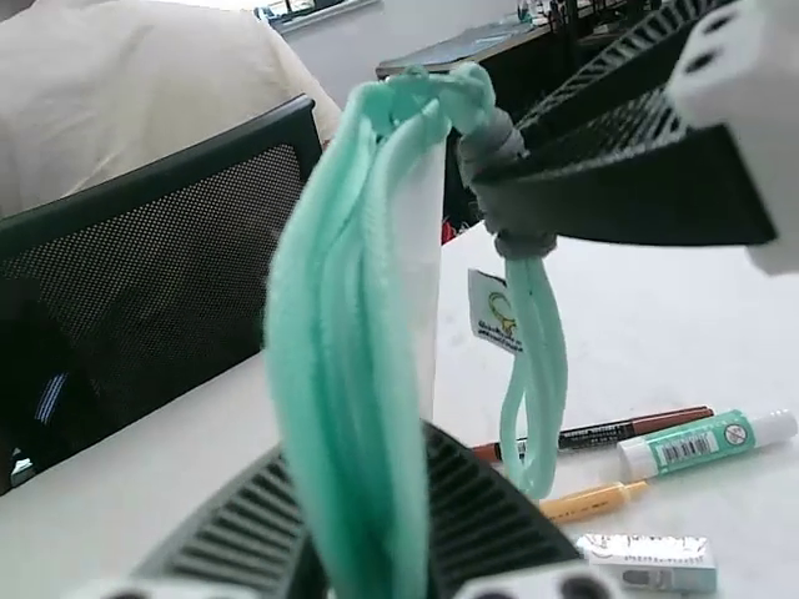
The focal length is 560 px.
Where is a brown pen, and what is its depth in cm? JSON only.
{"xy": [599, 434], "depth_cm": 30.2}
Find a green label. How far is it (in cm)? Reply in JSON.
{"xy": [702, 442], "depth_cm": 26.9}
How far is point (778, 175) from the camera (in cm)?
8.3
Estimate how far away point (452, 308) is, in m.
0.48
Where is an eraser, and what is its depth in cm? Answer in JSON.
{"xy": [649, 557], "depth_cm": 23.3}
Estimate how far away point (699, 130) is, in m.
0.09
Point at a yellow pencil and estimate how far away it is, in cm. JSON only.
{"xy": [596, 503], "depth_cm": 26.8}
